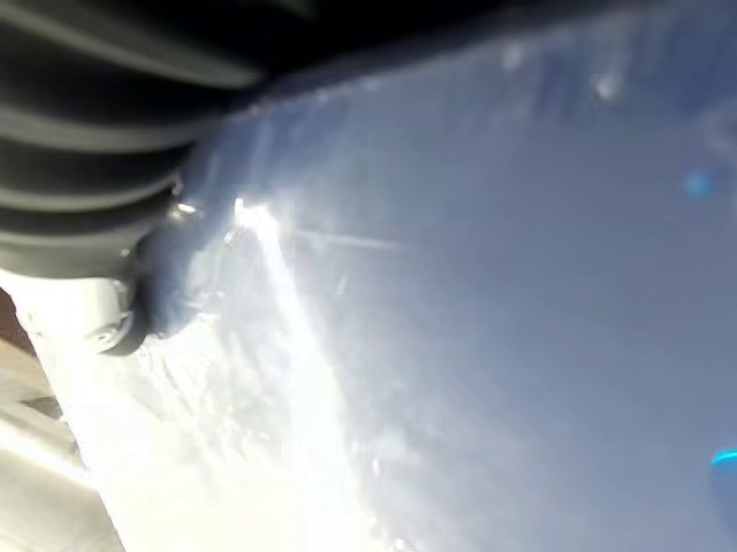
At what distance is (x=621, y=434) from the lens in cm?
7.5

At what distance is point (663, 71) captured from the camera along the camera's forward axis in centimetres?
5.7

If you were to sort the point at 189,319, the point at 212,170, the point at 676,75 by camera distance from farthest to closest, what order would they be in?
1. the point at 189,319
2. the point at 212,170
3. the point at 676,75

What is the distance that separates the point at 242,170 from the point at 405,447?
8.4 centimetres

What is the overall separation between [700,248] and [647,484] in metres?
0.052

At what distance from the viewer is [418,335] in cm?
8.5

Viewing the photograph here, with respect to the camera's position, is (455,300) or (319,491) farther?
(319,491)

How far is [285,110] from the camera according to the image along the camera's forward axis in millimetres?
81

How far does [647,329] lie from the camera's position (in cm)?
6.8

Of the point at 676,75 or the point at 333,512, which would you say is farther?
the point at 333,512

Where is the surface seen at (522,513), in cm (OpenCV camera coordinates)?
(4.3, 5.8, 9.0)

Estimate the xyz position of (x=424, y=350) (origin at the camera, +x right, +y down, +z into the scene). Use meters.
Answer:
(0.016, 0.015, 0.085)

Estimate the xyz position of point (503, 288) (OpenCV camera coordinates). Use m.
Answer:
(0.032, 0.000, 0.075)

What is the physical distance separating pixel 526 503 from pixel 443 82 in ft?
0.330

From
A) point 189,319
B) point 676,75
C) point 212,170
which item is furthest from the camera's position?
point 189,319

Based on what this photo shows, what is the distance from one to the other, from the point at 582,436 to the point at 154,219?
0.119 meters

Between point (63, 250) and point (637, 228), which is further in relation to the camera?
point (63, 250)

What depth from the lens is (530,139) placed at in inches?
2.60

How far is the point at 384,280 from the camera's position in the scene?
0.277 feet

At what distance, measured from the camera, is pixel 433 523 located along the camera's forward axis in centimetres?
10.3

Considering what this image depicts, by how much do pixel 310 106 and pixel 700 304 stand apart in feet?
0.287

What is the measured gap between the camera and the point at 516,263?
0.073 m

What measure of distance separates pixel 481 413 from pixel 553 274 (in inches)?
1.44
